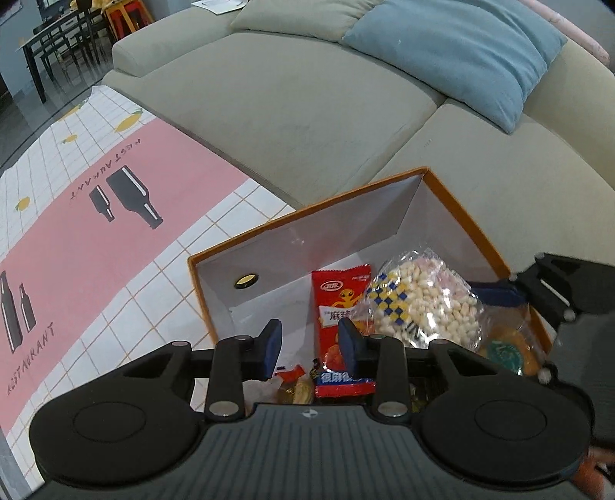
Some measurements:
Depth of the round wrapped pastry at (511,350) from the viewer?
162 mm
What is the depth value of the orange-rimmed box at (308,210)?
198 mm
Distance of the red snack packet at (338,304) from the lens?
266 mm
Estimate depth: the blue cushion at (461,50).
387 mm
distance camera the surface at (88,305)
275 mm
From the camera's viewpoint, is the surface at (72,161) closer in than the surface at (138,268)?
no
From this vantage point, how far off is the grey sofa at (308,96)?
448 mm
